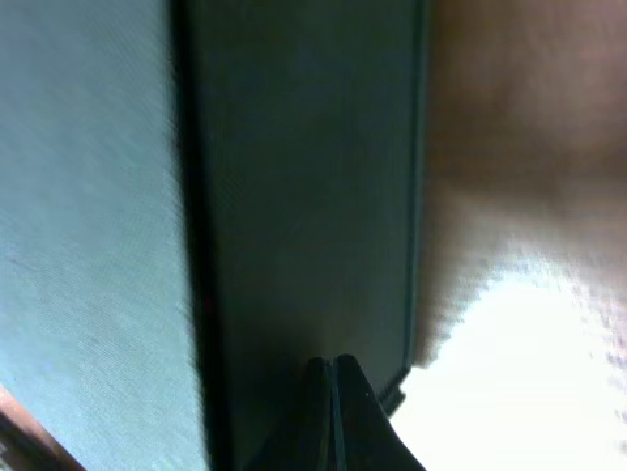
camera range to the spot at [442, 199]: 4.9 in
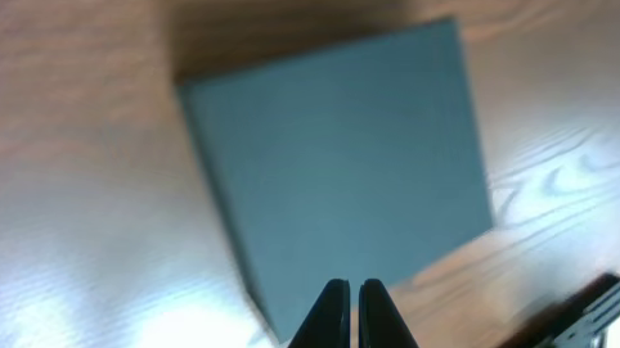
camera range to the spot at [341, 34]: 14.1 in
